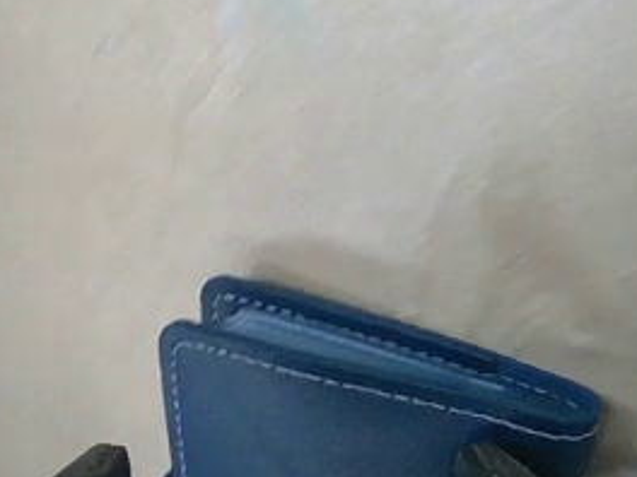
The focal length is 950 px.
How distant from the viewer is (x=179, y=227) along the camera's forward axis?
19.3cm

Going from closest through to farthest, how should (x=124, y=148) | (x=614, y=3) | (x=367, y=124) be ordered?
(x=614, y=3) < (x=367, y=124) < (x=124, y=148)

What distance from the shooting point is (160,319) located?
0.207m

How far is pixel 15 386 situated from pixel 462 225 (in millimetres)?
156

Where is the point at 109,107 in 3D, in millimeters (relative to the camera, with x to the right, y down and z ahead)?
(-42, -26, 195)

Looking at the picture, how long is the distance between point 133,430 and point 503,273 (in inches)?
4.54

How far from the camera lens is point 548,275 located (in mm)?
145

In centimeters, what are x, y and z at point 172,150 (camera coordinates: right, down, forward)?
(-2.8, -1.7, 18.8)

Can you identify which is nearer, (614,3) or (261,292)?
(614,3)

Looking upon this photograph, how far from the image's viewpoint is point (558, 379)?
0.148 m

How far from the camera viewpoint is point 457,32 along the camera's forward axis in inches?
5.60

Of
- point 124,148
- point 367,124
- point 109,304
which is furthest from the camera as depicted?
point 109,304

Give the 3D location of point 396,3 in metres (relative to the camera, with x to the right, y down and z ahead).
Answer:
(0.012, -0.035, 0.147)

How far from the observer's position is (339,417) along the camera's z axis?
0.156 meters

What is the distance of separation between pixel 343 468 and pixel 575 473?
0.127 feet

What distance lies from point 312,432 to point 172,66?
73 millimetres

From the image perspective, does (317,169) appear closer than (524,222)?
No

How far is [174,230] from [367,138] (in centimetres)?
5.4

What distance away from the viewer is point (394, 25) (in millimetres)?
149

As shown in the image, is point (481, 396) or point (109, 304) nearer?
point (481, 396)

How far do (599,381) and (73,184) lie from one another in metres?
0.122

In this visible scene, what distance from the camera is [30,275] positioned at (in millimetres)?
234

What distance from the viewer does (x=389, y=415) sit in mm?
151
